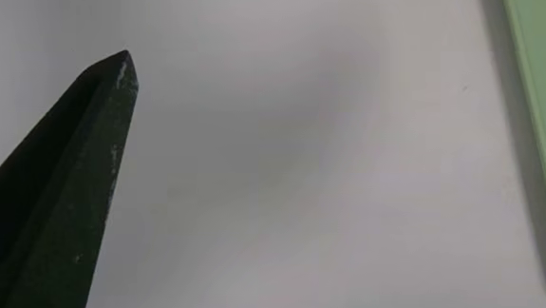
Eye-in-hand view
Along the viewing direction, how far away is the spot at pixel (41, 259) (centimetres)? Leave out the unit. 8.1
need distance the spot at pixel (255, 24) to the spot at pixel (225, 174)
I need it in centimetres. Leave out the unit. 6.4
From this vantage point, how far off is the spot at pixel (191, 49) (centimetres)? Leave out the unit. 26.3
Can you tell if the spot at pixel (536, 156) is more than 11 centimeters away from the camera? yep
